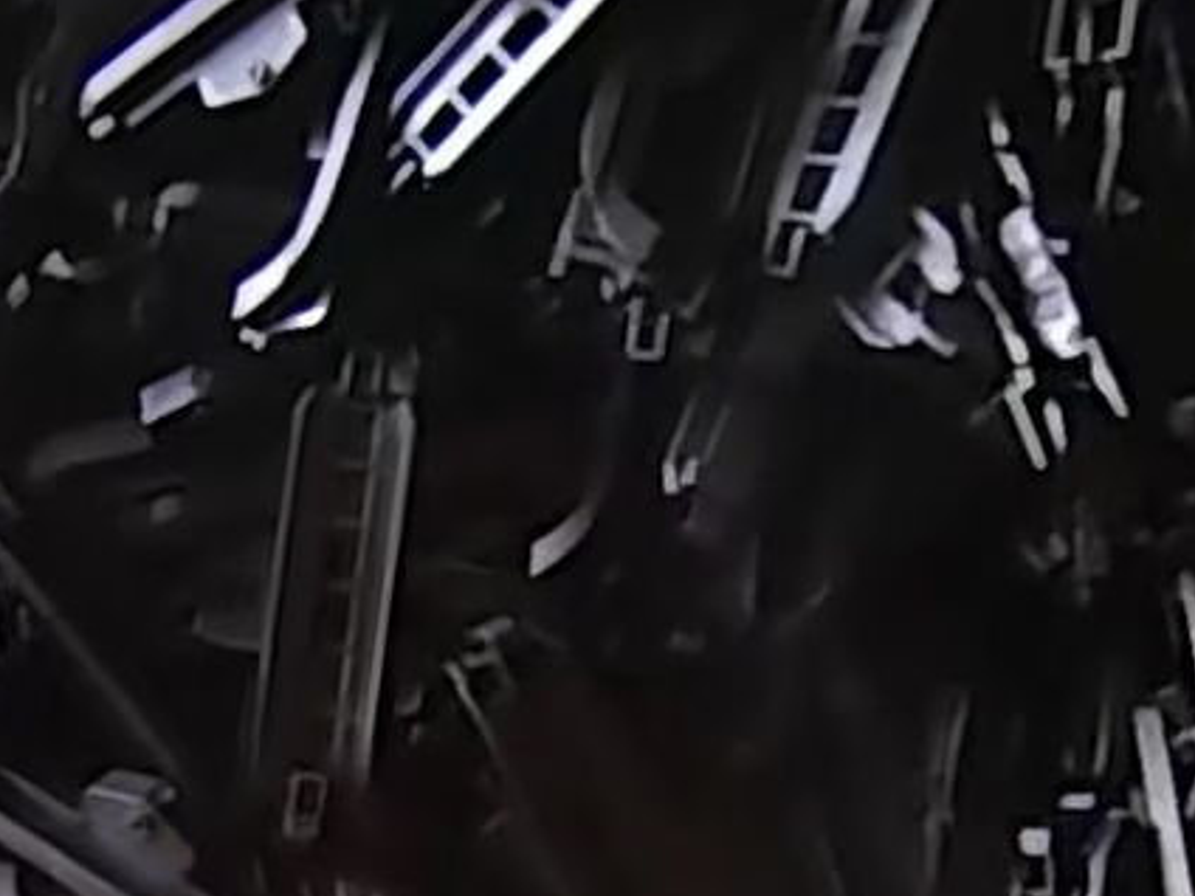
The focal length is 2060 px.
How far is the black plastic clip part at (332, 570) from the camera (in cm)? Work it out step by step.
Opposite edges: (360, 357), (297, 848)
Actual size ≈ 7.5 cm
Size in the image = √((360 - 297)² + (848 - 357)²) = 495 px
Distance = focal length · actual size / size in the image = 2060 · 7.5 / 495 = 31.2 cm
